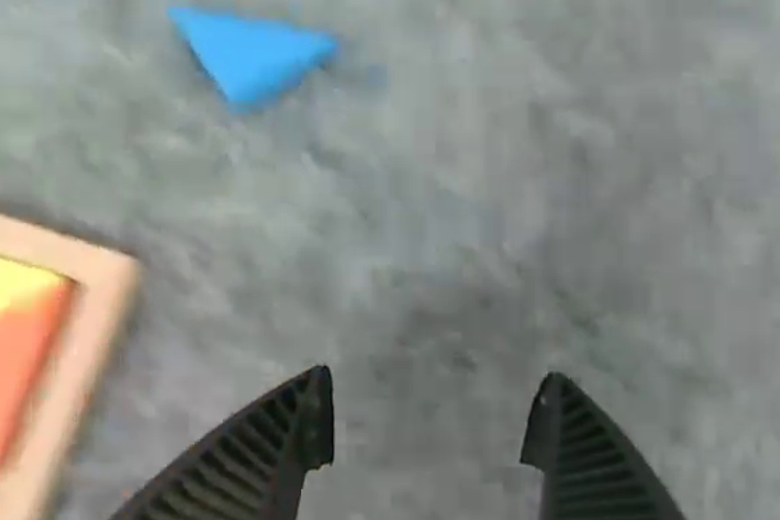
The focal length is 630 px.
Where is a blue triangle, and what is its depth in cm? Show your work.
Position in the image: (254, 52)
Edges: (239, 110), (254, 19)
Apparent size = √((254 − 239)² + (110 − 19)²) = 92 px
Physical size ≈ 2.6 cm
Distance from the camera = focal length × physical size ÷ apparent size = 630 × 2.6 ÷ 92 = 17.8 cm
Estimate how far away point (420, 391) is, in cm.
16.9
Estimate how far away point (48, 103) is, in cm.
17.1
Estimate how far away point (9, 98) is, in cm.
17.0
